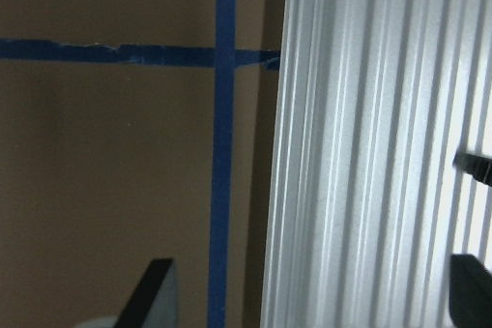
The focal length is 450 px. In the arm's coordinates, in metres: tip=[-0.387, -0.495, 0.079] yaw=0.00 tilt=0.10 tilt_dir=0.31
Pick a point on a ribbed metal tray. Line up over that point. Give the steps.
Ribbed metal tray: pixel (434, 39)
Going straight down, the gripper lands at: (285, 202)
Gap right in the image: about 0.080 m
Gap up in the image: about 0.083 m
Image right, in the arm's axes = (cos(yaw), sin(yaw)) = (cos(0.00), sin(0.00)) = (1.000, 0.000)
Image up, in the arm's axes = (-sin(yaw), cos(yaw)) = (0.000, 1.000)
Move = gap right * image right + gap up * image up = 0.080 * (1.000, 0.000) + 0.083 * (0.000, 1.000) = (0.080, 0.083) m
Target = tip + move = (-0.387, -0.495) + (0.080, 0.083) = (-0.307, -0.412) m
Distance to move = sqrt(0.080^2 + 0.083^2) = 0.115 m
Lined up to begin with (within 0.02 m)? 0.115 >= 0.02, so no
